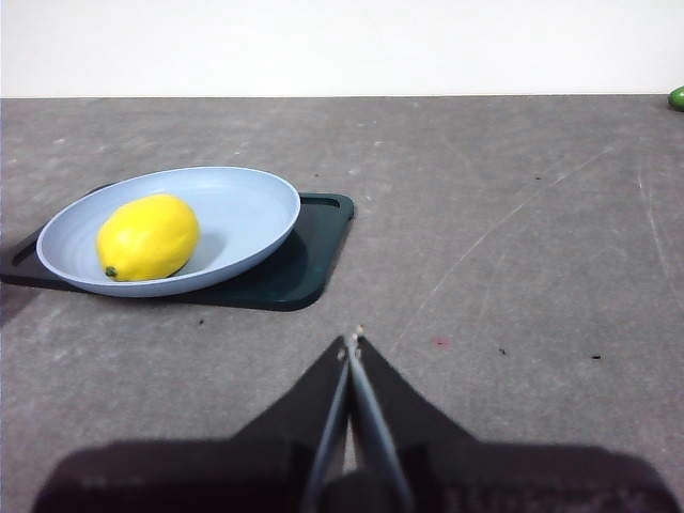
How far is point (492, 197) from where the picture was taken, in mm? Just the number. 451
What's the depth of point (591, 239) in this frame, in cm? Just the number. 38.2
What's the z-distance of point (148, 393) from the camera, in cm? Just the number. 27.9
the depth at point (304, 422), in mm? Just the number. 84
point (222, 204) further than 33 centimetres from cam Yes
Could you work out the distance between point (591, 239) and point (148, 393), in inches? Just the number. 13.2
